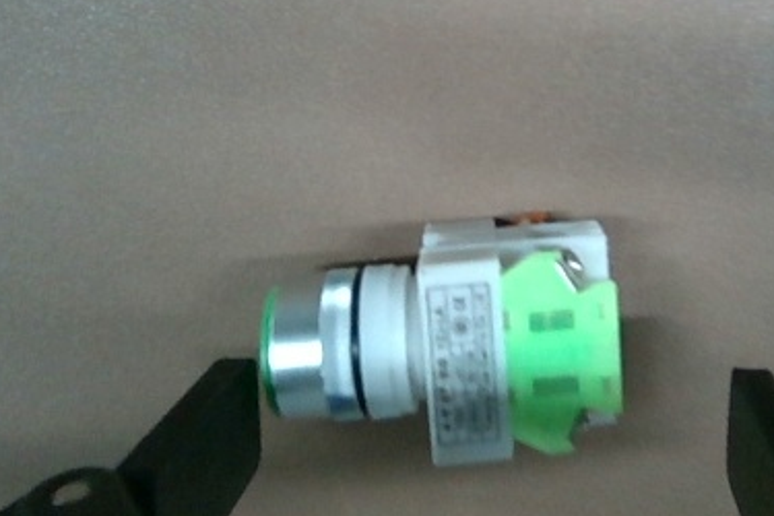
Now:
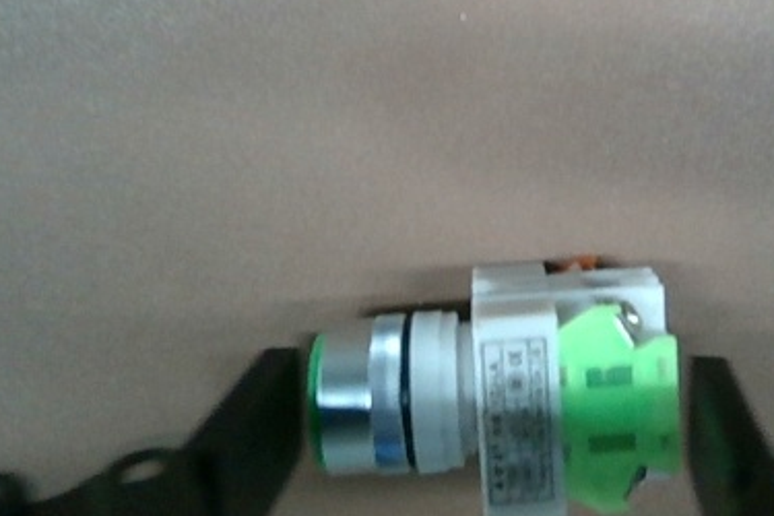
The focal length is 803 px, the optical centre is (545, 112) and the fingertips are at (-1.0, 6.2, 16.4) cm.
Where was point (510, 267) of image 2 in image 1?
[462, 222]
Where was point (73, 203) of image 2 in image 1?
[44, 183]
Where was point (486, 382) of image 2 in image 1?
[432, 327]
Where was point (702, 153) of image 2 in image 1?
[649, 110]
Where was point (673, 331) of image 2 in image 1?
[616, 279]
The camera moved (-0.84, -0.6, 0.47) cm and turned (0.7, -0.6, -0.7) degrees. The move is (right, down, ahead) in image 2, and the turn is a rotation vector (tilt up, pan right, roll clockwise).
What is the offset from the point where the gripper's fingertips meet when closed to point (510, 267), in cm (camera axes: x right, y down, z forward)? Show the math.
Same point in image 1: (462, 222)
Lens distortion: small
With the camera's turn undone = (462, 222) rotated by (-0.7, 0.6, 0.7) degrees = (469, 231)
Disparity in x = 469 - 510 = -41 px
Pixels from centre = 469 - 545 = -76 px
Depth = (focal length * move right - pixels from centre * move ahead) / disparity = (803 * (-0.84) - (-76) * 0.47) / (-41) = (-674.52 - (-35.72)) / (-41) = -638.8 / (-41) = 15.6 cm
Right of the camera = (x - centre x) * depth / focal length = (510 - 545) * 15.6 / 803 = -0.7 cm
Down from the camera = (y - centre y) * depth / focal length = (267 - 112) * 15.6 / 803 = 3.0 cm
From the fingertips = (right, down, depth) - fingertips = (-0.7, 3.0, 15.6) - (-1.0, 6.2, 16.4) = (0.3, -3.2, -0.8) cm
Between the fingers? no
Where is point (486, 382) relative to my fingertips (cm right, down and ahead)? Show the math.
Same point in image 1: (432, 327)
Lens distortion: small
With the camera's turn undone = (432, 327) rotated by (-0.7, 0.6, 0.7) degrees = (438, 336)
Disparity in x = 438 - 486 = -48 px
Pixels from centre = 438 - 545 = -107 px
Depth = (focal length * move right - pixels from centre * move ahead) / disparity = (803 * (-0.84) - (-107) * 0.47) / (-48) = (-674.52 - (-50.29)) / (-48) = -624.23 / (-48) = 13.0 cm
Right of the camera = (x - centre x) * depth / focal length = (486 - 545) * 13.0 / 803 = -1.0 cm
Down from the camera = (y - centre y) * depth / focal length = (382 - 112) * 13.0 / 803 = 4.4 cm
From the fingertips = (right, down, depth) - fingertips = (-1.0, 4.4, 13.0) - (-1.0, 6.2, 16.4) = (0.0, -1.8, -3.4) cm
Between the fingers? no
